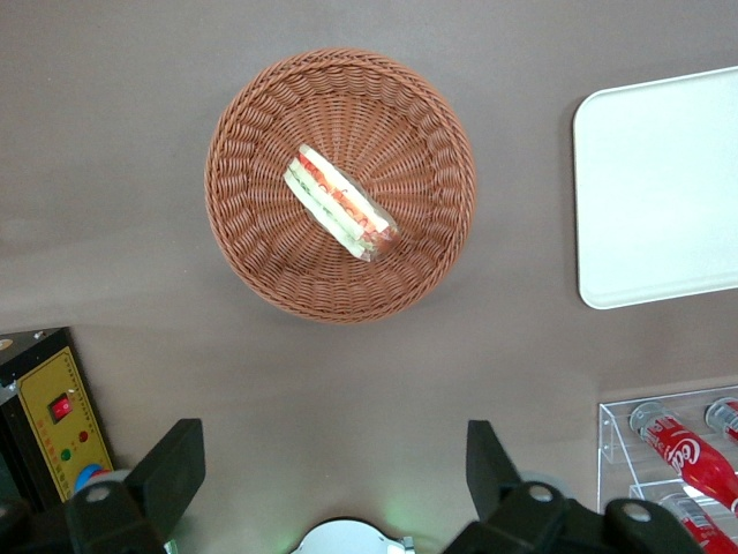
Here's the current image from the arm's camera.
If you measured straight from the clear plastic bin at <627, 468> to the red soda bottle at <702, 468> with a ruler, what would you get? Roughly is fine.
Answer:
approx. 164 mm
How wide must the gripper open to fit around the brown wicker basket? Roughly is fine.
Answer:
approx. 287 mm
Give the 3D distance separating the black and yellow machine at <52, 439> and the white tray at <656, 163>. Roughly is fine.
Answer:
approx. 782 mm
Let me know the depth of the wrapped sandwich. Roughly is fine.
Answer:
approx. 452 mm
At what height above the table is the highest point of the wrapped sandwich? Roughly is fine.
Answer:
approx. 131 mm
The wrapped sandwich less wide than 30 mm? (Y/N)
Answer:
N
